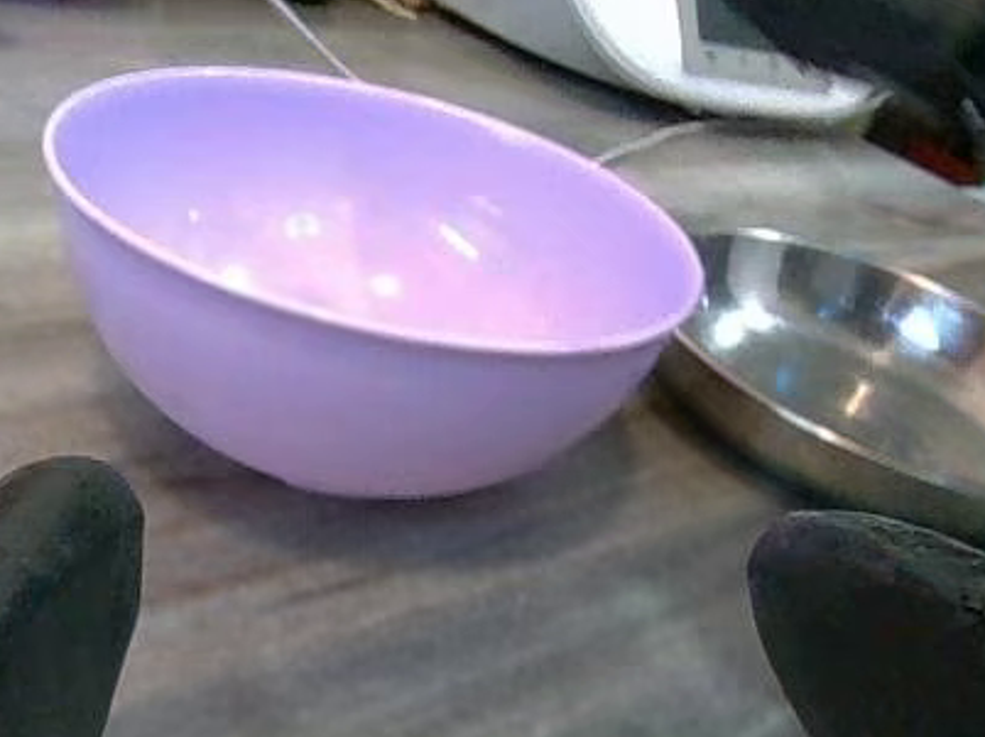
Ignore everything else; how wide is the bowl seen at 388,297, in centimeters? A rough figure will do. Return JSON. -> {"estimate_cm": 12}
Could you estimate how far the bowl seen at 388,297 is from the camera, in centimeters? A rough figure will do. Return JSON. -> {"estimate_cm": 28}
